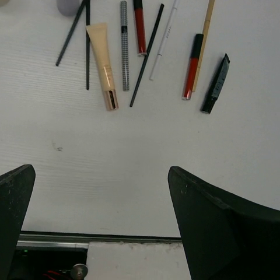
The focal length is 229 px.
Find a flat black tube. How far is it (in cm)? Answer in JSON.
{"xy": [215, 84], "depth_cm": 36.2}
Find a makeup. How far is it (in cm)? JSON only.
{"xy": [126, 46], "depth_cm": 34.1}
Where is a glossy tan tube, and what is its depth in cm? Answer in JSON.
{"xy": [103, 64], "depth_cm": 33.0}
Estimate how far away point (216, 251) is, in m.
0.084
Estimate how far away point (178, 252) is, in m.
0.414
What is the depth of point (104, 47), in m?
0.329
